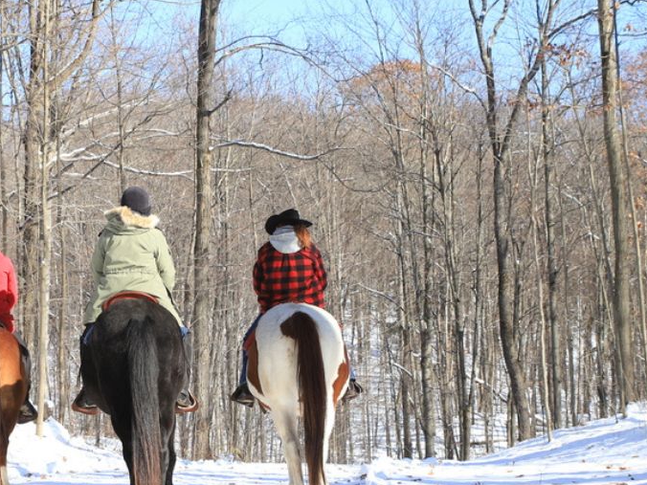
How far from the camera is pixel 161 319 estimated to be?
8.21m

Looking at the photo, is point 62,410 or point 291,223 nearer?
point 291,223

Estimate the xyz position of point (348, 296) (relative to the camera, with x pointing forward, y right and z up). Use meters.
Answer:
(47.28, 1.06, -2.35)

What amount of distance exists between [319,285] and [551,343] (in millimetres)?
28967

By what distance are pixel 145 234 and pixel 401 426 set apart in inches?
1660

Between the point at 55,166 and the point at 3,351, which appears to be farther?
the point at 55,166

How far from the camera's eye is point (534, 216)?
4049 cm

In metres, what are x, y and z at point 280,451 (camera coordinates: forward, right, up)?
(52.82, -2.09, -10.39)

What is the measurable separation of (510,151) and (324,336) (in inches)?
759

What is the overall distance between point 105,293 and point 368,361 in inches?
2052

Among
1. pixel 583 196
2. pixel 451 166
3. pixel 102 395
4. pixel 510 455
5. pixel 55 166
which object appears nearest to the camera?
pixel 102 395

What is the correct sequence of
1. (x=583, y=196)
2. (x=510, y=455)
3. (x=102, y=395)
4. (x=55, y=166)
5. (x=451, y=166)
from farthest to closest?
(x=583, y=196)
(x=451, y=166)
(x=55, y=166)
(x=510, y=455)
(x=102, y=395)

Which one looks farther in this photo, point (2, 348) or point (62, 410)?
point (62, 410)

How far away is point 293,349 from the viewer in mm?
8603

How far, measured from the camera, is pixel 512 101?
24.8 metres

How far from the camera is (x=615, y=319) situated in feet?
58.0

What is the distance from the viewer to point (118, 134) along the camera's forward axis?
24.0 meters

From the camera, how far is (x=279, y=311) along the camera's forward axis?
8800mm

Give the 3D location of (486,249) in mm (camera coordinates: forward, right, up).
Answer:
(44748, 6449, -313)

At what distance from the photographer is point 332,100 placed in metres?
34.2

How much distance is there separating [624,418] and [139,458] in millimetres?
12129

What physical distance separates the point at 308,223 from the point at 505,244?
49.3ft

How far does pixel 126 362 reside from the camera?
311 inches
